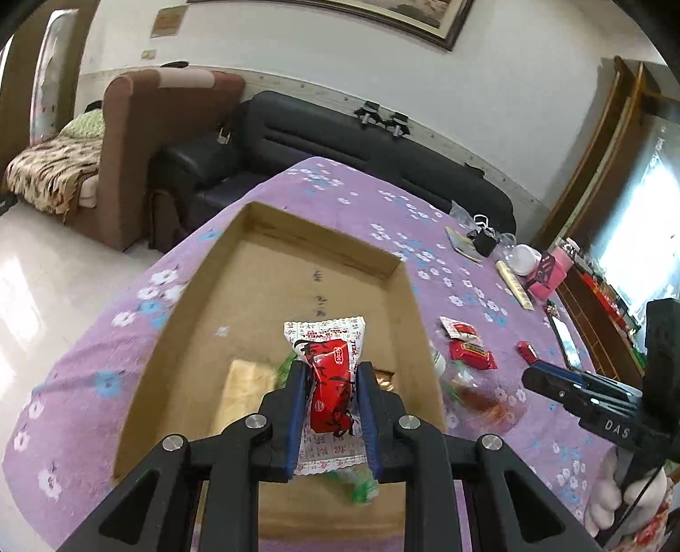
Is point 125,372 or is point 363,216 the farther one from the camera? Return JSON.
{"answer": "point 363,216"}
Depth estimate for point 242,104, please. I need it in metres. Return JSON.
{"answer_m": 1.36}
between point 453,89 and point 158,201 which is further from camera
Return JSON.
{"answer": "point 453,89"}
